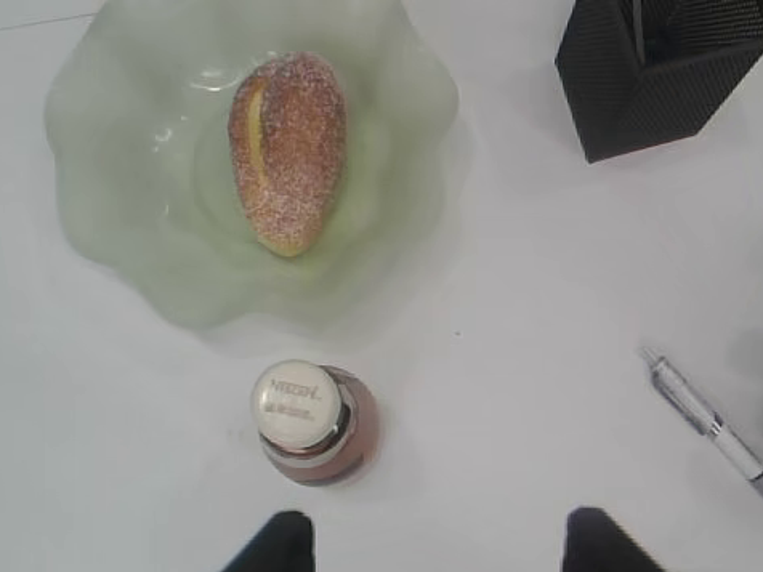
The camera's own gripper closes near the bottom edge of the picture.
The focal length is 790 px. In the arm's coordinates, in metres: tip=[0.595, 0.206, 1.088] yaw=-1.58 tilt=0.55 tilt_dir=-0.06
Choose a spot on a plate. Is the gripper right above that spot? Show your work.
Plate: pixel (141, 95)
Going straight down, the gripper lands at: (413, 517)
Offset right in the image ≈ -0.158 m
Offset up in the image ≈ 0.240 m
Image right, in the arm's axes = (cos(yaw), sin(yaw)) = (cos(-1.58), sin(-1.58)) = (-0.009, -1.000)
Image up, in the arm's axes = (-sin(yaw), cos(yaw)) = (1.000, -0.009)
Move = offset right · image right + offset up · image up = -0.158 · (-0.009, -1.000) + 0.240 · (1.000, -0.009) = (0.241, 0.156) m
Goal = tip + move = (0.595, 0.206) + (0.241, 0.156) = (0.836, 0.362) m
Length of the move = √(0.241² + 0.156²) = 0.287 m
Lined up (within 0.02 m)? 0.287 ≥ 0.02, so no
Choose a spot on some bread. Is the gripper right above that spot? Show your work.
Bread: pixel (287, 119)
Going straight down, the gripper lands at: (413, 517)
Offset right in the image ≈ -0.068 m
Offset up in the image ≈ 0.205 m
Image right, in the arm's axes = (cos(yaw), sin(yaw)) = (cos(-1.58), sin(-1.58)) = (-0.009, -1.000)
Image up, in the arm's axes = (-sin(yaw), cos(yaw)) = (1.000, -0.009)
Move = offset right · image right + offset up · image up = -0.068 · (-0.009, -1.000) + 0.205 · (1.000, -0.009) = (0.206, 0.066) m
Goal = tip + move = (0.595, 0.206) + (0.206, 0.066) = (0.801, 0.272) m
Length of the move = √(0.206² + 0.066²) = 0.216 m
Lined up (within 0.02 m)? 0.216 ≥ 0.02, so no
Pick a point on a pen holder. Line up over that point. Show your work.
Pen holder: pixel (651, 72)
Going straight down, the gripper lands at: (413, 517)
Offset right in the image ≈ 0.112 m
Offset up in the image ≈ 0.213 m
Image right, in the arm's axes = (cos(yaw), sin(yaw)) = (cos(-1.58), sin(-1.58)) = (-0.009, -1.000)
Image up, in the arm's axes = (-sin(yaw), cos(yaw)) = (1.000, -0.009)
Move = offset right · image right + offset up · image up = 0.112 · (-0.009, -1.000) + 0.213 · (1.000, -0.009) = (0.212, -0.114) m
Goal = tip + move = (0.595, 0.206) + (0.212, -0.114) = (0.807, 0.092) m
Length of the move = √(0.212² + (-0.114)²) = 0.241 m
Lined up before moving (within 0.02 m)? 0.241 ≥ 0.02, so no
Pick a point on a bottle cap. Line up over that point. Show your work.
Bottle cap: pixel (294, 399)
Going straight down, the gripper lands at: (413, 517)
Offset right in the image ≈ -0.045 m
Offset up in the image ≈ 0.046 m
Image right, in the arm's axes = (cos(yaw), sin(yaw)) = (cos(-1.58), sin(-1.58)) = (-0.009, -1.000)
Image up, in the arm's axes = (-sin(yaw), cos(yaw)) = (1.000, -0.009)
Move = offset right · image right + offset up · image up = -0.045 · (-0.009, -1.000) + 0.046 · (1.000, -0.009) = (0.046, 0.045) m
Goal = tip + move = (0.595, 0.206) + (0.046, 0.045) = (0.641, 0.251) m
Length of the move = √(0.046² + 0.045²) = 0.064 m
Lined up before moving (within 0.02 m)? 0.064 ≥ 0.02, so no
